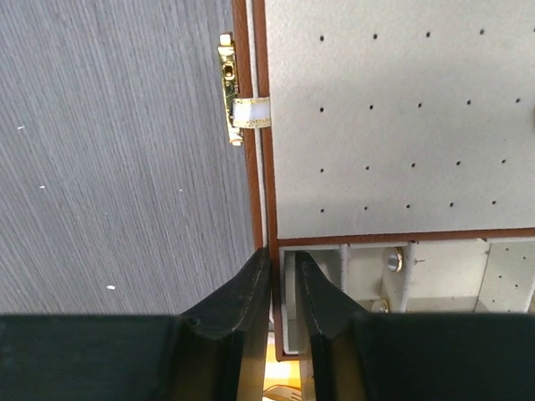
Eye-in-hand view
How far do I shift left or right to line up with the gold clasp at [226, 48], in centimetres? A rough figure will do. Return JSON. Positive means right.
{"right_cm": -2}
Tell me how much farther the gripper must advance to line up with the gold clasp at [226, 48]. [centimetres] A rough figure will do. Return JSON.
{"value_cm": 3}
